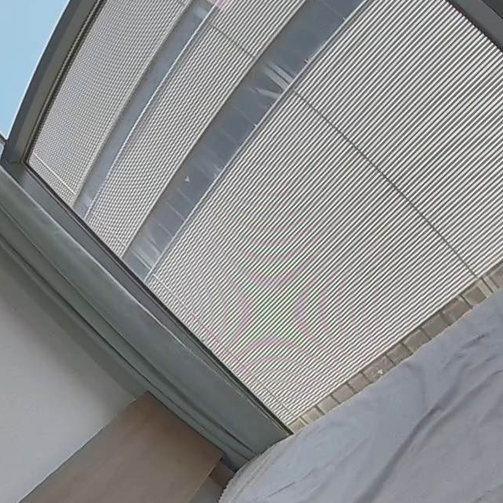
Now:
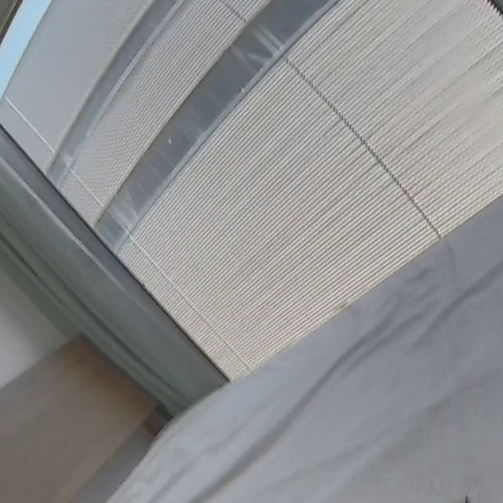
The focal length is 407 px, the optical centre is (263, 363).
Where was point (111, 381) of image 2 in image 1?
[178, 436]
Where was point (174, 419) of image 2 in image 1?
[241, 470]
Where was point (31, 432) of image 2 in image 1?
[112, 490]
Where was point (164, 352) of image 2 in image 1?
[229, 407]
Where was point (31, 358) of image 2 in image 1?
[104, 418]
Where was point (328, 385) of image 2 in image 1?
[411, 449]
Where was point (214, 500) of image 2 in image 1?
out of view
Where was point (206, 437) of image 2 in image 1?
[288, 491]
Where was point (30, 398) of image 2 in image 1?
[107, 458]
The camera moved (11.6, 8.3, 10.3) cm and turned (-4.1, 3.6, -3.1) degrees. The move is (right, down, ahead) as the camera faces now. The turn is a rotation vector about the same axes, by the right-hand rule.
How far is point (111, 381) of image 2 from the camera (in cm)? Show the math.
In image 1: (178, 436)
Lens distortion: too large to triangulate
Depth ≈ 139.8 cm
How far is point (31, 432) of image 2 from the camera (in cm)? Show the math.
In image 1: (112, 490)
Lens distortion: too large to triangulate
Depth ≈ 111.5 cm
